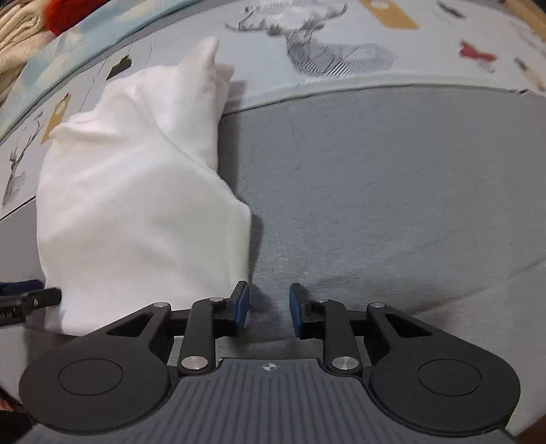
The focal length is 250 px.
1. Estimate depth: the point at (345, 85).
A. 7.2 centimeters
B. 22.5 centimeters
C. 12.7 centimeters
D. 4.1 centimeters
B. 22.5 centimeters
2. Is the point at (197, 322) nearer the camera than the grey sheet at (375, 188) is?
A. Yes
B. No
A. Yes
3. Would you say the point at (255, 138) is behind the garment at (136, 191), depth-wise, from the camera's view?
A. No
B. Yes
B. Yes
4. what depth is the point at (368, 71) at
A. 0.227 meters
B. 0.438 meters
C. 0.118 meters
A. 0.227 meters
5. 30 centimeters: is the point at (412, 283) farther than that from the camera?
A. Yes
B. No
B. No
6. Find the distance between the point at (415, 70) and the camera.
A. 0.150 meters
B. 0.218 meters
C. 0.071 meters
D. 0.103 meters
B. 0.218 meters
